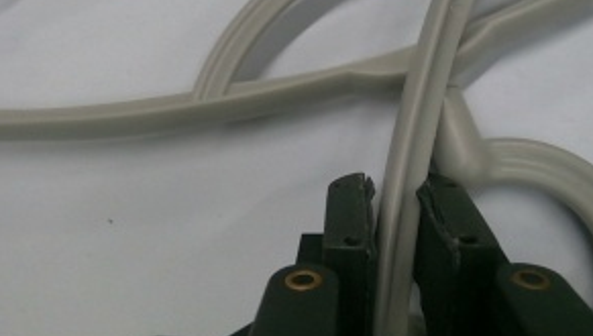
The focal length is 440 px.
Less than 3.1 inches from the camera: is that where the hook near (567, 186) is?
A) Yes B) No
B) No
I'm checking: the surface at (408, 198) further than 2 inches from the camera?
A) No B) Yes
B) Yes
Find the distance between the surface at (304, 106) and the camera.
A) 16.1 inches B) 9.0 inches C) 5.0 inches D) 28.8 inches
C) 5.0 inches
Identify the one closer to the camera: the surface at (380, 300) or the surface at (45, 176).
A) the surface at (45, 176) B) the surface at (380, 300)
B) the surface at (380, 300)
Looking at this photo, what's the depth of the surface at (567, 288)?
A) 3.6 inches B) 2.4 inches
B) 2.4 inches
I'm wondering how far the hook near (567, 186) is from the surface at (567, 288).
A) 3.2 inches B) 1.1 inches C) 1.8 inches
C) 1.8 inches
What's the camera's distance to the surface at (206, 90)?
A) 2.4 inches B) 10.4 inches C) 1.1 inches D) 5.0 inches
D) 5.0 inches
